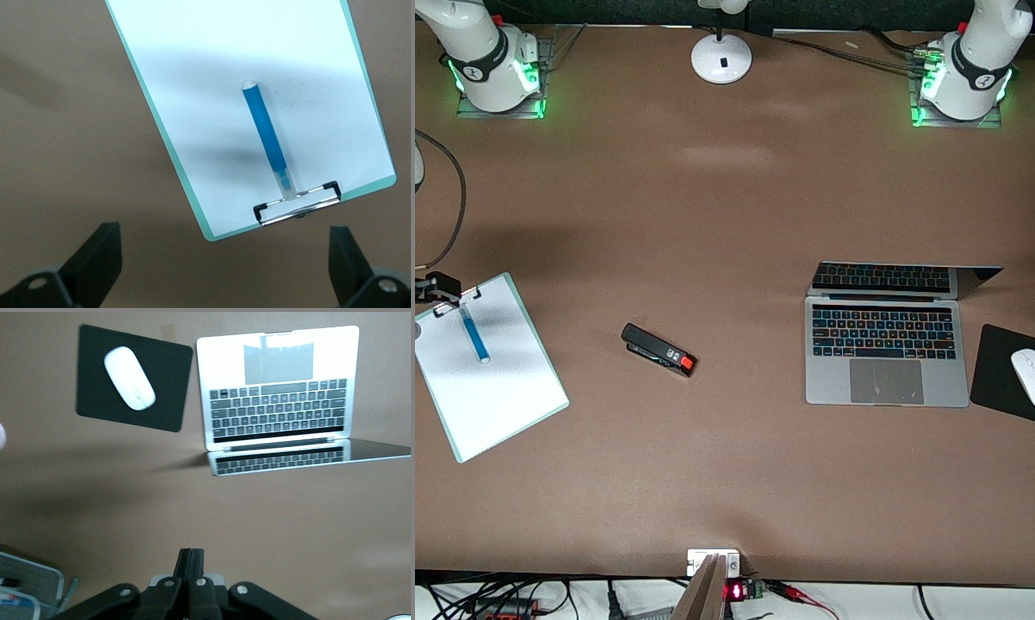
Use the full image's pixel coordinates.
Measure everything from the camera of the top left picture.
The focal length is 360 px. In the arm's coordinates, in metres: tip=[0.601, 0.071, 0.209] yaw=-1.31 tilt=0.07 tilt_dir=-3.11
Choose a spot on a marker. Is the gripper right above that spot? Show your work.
Marker: pixel (265, 135)
Spot straight below the gripper: (242, 125)
Gap right in the picture ≈ 0.024 m
Gap up in the picture ≈ -0.008 m
Picture right, in the arm's axes = (cos(yaw), sin(yaw)) = (cos(-1.31), sin(-1.31)) = (0.258, -0.966)
Picture up, in the arm's axes = (-sin(yaw), cos(yaw)) = (0.966, 0.258)
Move = gap right × picture right + gap up × picture up = 0.024 × (0.258, -0.966) + (-0.008) × (0.966, 0.258) = (-0.002, -0.025) m
New position = tip + move = (0.601, 0.071) + (-0.002, -0.025) = (0.599, 0.046) m
Length of the move = √((-0.002)² + (-0.025)²) = 0.025 m
Lined up (within 0.02 m)? 0.025 ≥ 0.02, so no
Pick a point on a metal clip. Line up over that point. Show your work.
Metal clip: pixel (298, 201)
Spot straight below the gripper: (242, 125)
Gap right in the picture ≈ 0.059 m
Gap up in the picture ≈ -0.085 m
Picture right, in the arm's axes = (cos(yaw), sin(yaw)) = (cos(-1.31), sin(-1.31)) = (0.258, -0.966)
Picture up, in the arm's axes = (-sin(yaw), cos(yaw)) = (0.966, 0.258)
Move = gap right × picture right + gap up × picture up = 0.059 × (0.258, -0.966) + (-0.085) × (0.966, 0.258) = (-0.067, -0.079) m
New position = tip + move = (0.601, 0.071) + (-0.067, -0.079) = (0.534, -0.008) m
Length of the move = √((-0.067)² + (-0.079)²) = 0.104 m
Lined up already (within 0.02 m)? 0.104 ≥ 0.02, so no
